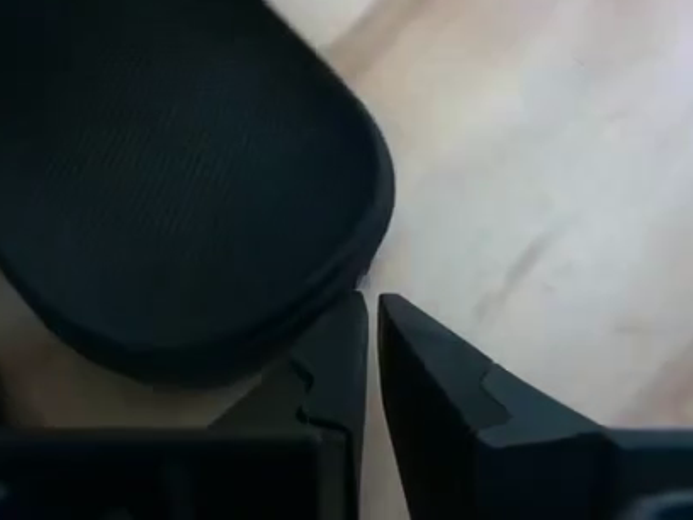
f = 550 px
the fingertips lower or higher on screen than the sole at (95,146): lower
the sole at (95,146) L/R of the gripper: left
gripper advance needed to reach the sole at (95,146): 0.02 m
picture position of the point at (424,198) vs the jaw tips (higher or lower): higher
